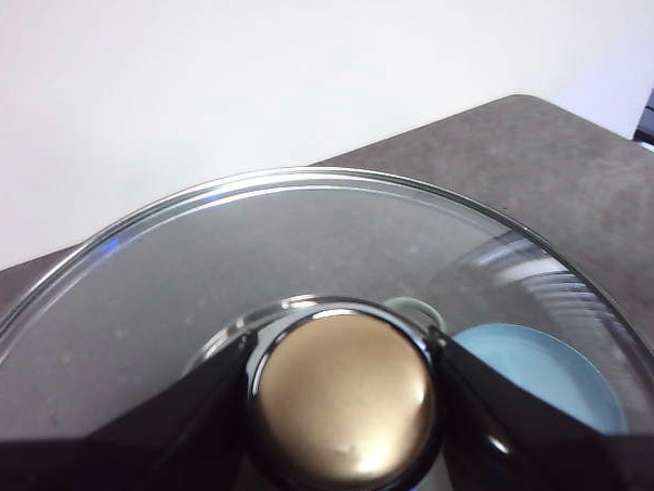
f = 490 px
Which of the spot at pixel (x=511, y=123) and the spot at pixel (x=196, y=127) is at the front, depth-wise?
The spot at pixel (x=196, y=127).
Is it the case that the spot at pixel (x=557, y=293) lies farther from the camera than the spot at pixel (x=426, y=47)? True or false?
False.
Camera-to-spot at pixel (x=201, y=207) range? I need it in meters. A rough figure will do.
0.21 m.
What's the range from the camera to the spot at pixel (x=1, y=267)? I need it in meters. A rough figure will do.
0.71 m.
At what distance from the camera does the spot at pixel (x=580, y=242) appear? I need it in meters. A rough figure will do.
0.73 m.
